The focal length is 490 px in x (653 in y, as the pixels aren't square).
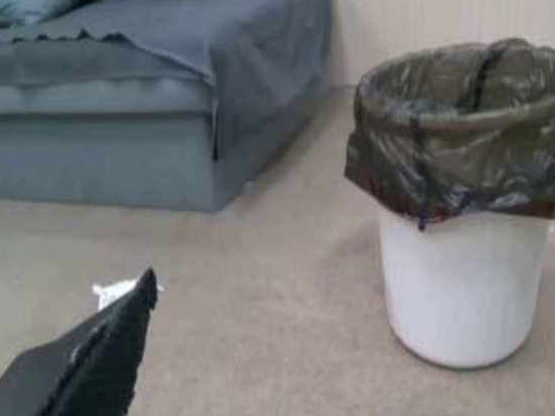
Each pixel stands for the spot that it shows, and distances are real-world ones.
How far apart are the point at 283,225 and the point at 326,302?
0.851 ft

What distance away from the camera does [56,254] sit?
106.9 cm

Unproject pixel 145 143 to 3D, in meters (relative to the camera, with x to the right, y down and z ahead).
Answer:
(-0.292, -0.105, 1.144)

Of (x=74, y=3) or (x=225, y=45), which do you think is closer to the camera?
(x=225, y=45)

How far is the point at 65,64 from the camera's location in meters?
1.135

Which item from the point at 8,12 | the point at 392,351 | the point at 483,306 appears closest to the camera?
the point at 483,306

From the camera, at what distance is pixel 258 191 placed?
1.174 metres

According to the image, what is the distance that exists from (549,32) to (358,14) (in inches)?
23.10

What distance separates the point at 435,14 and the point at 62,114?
110.1 cm

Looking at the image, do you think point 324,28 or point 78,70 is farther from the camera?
point 324,28

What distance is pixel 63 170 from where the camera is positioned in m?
1.282

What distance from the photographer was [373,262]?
2.797 ft

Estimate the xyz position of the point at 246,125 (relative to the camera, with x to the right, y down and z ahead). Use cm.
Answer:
(-6.5, -13.3, 110.9)

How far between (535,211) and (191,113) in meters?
0.728

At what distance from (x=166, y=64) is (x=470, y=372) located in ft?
2.356

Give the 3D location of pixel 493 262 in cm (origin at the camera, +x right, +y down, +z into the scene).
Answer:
(24.7, 4.7, 54.9)

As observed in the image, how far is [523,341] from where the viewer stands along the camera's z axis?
610 mm

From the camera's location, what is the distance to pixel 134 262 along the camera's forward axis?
98.7 centimetres

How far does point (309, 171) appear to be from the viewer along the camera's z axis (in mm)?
1216

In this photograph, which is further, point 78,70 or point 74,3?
point 74,3

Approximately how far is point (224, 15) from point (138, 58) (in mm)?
197

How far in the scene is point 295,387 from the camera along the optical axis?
644mm

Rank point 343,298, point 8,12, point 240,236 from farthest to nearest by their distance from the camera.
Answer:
point 8,12 > point 240,236 > point 343,298
